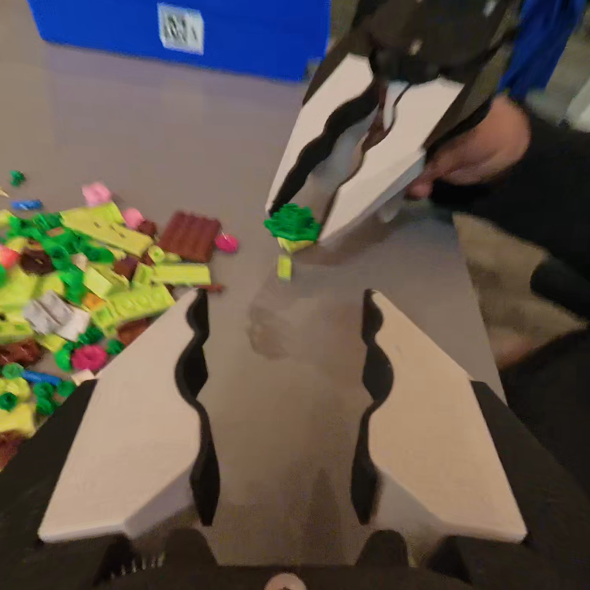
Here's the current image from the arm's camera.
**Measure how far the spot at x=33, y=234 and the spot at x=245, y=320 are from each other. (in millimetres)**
Looks like 126 mm.

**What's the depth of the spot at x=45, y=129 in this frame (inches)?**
I'd say 12.3 in.

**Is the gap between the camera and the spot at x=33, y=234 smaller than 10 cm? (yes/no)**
no

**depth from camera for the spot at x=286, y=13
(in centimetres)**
It's about 41.2 cm away.

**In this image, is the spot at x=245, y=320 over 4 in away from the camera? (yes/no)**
yes

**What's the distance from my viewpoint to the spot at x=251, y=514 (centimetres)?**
Its depth is about 15.6 cm.

